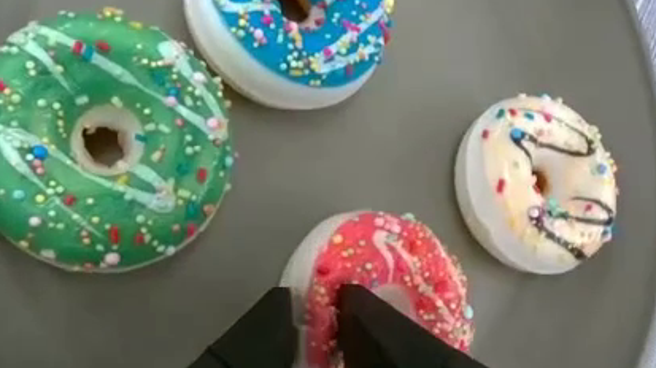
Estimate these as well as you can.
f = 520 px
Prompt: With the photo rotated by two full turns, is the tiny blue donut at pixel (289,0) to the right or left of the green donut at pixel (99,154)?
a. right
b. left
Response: a.

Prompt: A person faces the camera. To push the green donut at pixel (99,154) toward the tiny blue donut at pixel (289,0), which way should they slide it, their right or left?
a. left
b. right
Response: a.

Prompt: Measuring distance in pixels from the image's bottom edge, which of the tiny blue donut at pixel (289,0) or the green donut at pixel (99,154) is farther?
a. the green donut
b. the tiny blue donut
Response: b.

